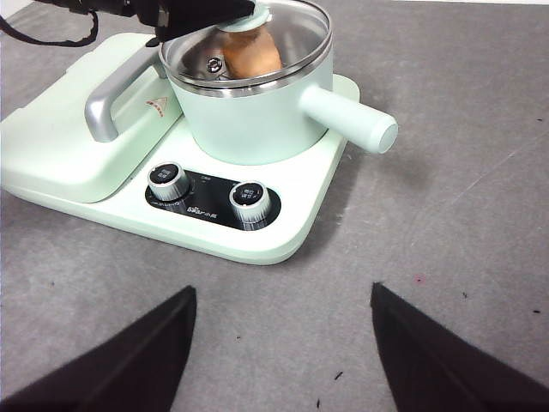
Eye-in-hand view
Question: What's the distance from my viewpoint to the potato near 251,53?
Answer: 0.349 meters

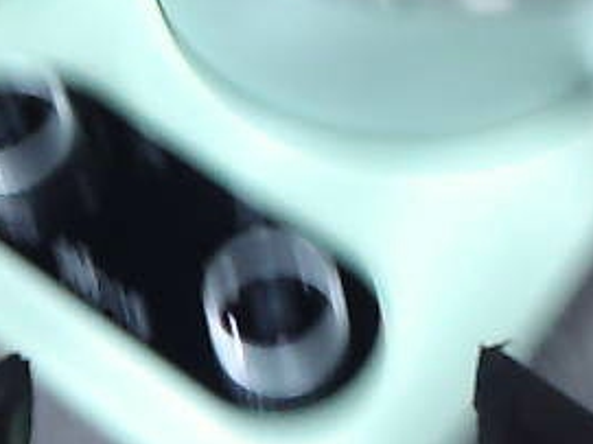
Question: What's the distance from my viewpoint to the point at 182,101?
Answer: 0.269 meters

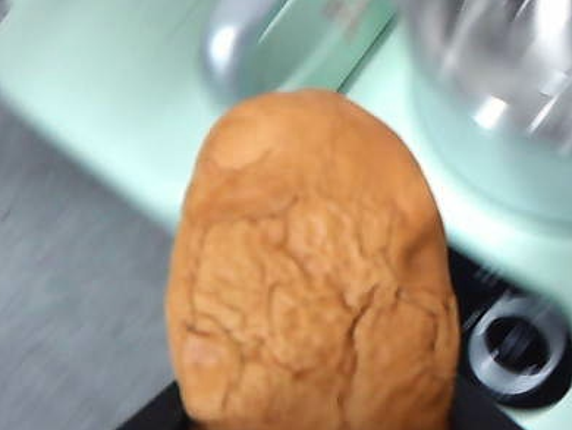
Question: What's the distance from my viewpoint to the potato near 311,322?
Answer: 0.098 meters

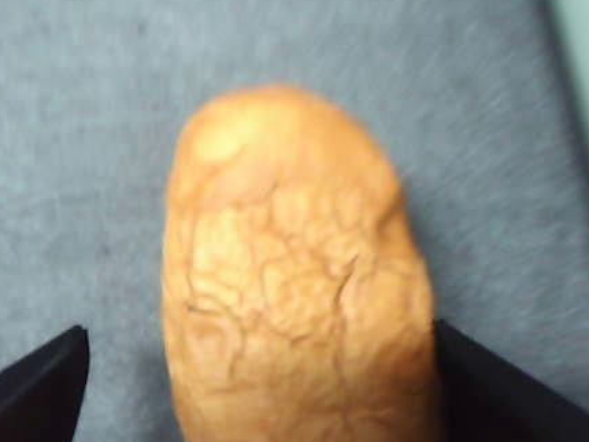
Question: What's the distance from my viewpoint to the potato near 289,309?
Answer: 0.103 meters

